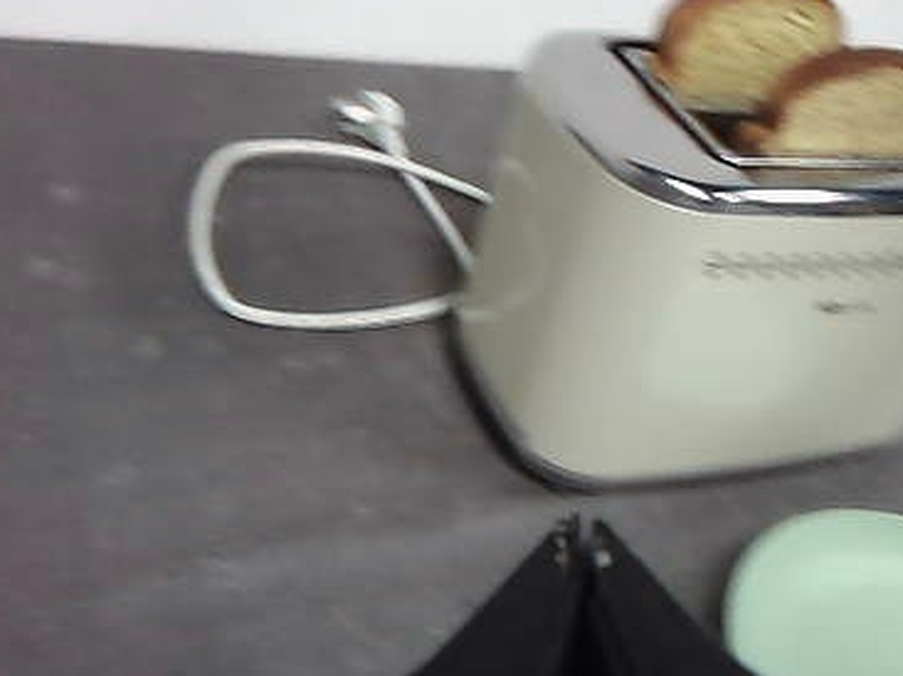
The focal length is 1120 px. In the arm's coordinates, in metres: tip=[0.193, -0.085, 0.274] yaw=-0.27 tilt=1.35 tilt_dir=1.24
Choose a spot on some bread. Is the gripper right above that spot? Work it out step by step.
Bread: at (852, 107)
Going straight down, the gripper lands: below the image
Gap right in the image: about 0.131 m
Gap up in the image: about 0.347 m
Image right, in the arm's axes = (cos(yaw), sin(yaw)) = (cos(-0.27), sin(-0.27)) = (0.964, -0.267)
Image up, in the arm's axes = (-sin(yaw), cos(yaw)) = (0.267, 0.964)
Move = gap right * image right + gap up * image up = 0.131 * (0.964, -0.267) + 0.347 * (0.267, 0.964) = (0.219, 0.300) m
Target = tip + move = (0.193, -0.085) + (0.219, 0.300) = (0.412, 0.215) m
Length of the move = sqrt(0.219^2 + 0.300^2) = 0.371 m
Lined up (within 0.02 m)? 0.371 >= 0.02, so no
